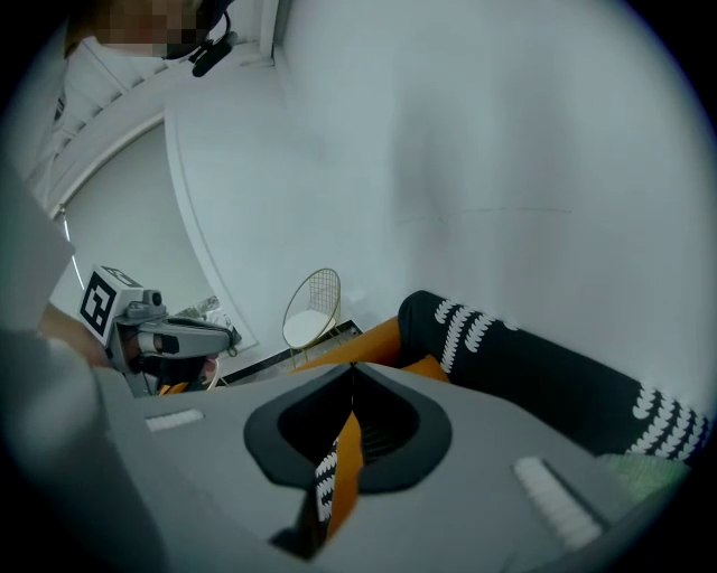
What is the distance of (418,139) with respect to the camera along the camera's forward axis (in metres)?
0.424

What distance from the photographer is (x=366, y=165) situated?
666 millimetres

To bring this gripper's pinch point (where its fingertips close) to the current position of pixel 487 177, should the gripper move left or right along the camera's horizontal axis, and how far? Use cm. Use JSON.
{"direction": "right", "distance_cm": 31.7}

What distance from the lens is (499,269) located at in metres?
0.392

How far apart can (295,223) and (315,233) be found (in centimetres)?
18.4

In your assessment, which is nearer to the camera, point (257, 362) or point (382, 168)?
point (382, 168)

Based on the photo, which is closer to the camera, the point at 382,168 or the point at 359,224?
the point at 382,168

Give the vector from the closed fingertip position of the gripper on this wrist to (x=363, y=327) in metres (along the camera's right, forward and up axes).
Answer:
(0.029, 1.367, -0.330)

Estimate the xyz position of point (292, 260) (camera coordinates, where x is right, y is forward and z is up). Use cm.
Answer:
(-57.1, 135.8, 20.1)

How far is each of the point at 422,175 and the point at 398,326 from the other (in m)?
0.638

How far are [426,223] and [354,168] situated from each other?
0.490 meters

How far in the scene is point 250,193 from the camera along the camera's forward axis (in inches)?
42.66

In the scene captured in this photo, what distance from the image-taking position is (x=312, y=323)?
117.0cm

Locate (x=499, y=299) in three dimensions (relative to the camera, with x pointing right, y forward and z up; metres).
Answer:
(0.407, 0.420, -0.045)

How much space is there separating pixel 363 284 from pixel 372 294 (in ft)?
0.342

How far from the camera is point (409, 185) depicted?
1.778 ft

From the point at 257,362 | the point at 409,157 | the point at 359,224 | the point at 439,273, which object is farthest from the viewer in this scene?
the point at 257,362

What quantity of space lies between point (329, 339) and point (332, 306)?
18.17 inches

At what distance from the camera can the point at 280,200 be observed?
118.4 cm

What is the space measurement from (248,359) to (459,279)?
1.857m

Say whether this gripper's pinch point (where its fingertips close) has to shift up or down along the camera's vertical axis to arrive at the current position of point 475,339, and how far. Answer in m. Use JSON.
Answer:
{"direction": "down", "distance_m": 0.127}

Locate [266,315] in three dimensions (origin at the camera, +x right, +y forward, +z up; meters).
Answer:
(-0.854, 1.399, -0.278)

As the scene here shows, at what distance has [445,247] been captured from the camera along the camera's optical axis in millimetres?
534

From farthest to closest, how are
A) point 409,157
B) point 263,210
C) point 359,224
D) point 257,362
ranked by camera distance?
point 257,362, point 263,210, point 359,224, point 409,157

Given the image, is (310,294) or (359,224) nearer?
(359,224)

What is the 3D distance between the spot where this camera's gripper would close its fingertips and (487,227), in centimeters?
48.4

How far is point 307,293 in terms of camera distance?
1414 millimetres
